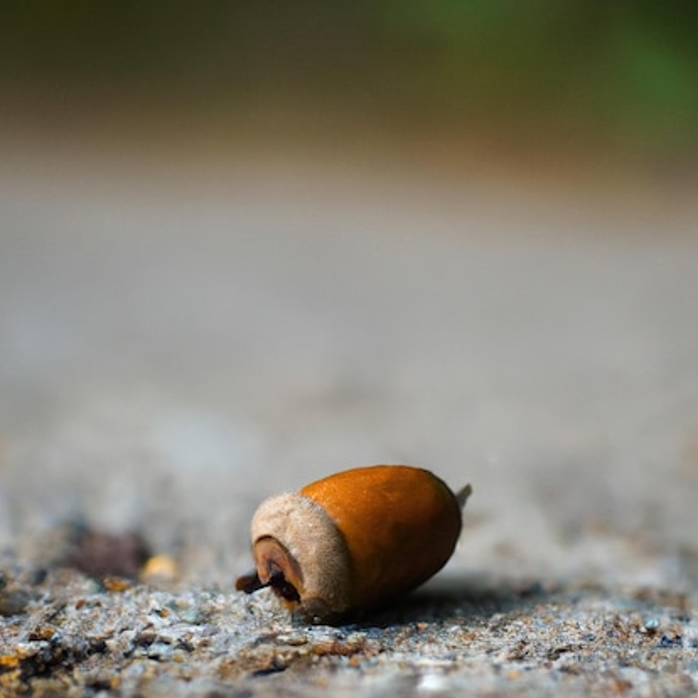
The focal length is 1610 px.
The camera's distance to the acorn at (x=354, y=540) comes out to 6.3 inches.
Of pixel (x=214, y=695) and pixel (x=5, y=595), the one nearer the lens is pixel (x=214, y=695).
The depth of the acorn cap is 6.2 inches.
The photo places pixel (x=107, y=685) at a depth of 6.0 inches.
